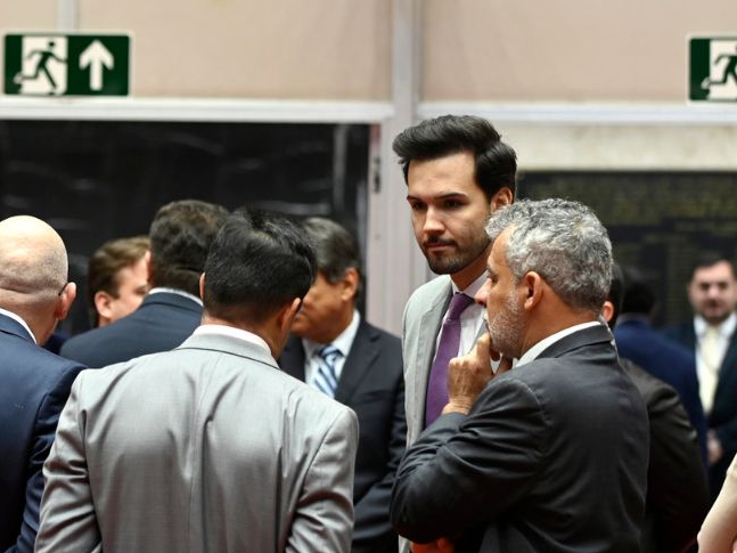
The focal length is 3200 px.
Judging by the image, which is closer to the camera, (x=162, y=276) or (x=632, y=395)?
(x=632, y=395)

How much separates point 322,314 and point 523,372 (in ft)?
11.5

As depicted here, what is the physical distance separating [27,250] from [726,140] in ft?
21.2

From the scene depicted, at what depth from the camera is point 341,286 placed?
9.03 meters

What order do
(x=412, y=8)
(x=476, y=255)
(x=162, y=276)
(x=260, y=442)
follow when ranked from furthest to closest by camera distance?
(x=412, y=8) → (x=162, y=276) → (x=476, y=255) → (x=260, y=442)

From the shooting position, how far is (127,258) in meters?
10.3

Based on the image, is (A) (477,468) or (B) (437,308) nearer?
(A) (477,468)

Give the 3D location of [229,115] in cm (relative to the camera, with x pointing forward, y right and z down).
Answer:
(1247, -54, -63)

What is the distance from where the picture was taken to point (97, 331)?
8.49 m

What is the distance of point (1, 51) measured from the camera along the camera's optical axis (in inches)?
495

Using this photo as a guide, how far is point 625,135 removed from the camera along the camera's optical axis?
12351mm

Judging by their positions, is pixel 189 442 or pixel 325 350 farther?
pixel 325 350

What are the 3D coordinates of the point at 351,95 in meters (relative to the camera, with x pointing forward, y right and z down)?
(12.45, -0.07, -0.70)

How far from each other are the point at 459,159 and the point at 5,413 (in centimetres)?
137

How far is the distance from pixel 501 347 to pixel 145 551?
0.81 meters

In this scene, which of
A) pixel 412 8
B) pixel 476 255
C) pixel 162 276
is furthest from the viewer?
pixel 412 8

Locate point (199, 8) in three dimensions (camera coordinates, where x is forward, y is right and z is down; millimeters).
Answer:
(12496, -658, -1045)

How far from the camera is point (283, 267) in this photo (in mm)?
5698

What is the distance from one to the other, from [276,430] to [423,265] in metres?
6.93

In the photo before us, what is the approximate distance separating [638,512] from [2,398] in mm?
1191

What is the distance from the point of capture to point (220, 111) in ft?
40.9

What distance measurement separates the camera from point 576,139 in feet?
40.7

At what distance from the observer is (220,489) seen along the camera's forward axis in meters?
5.46
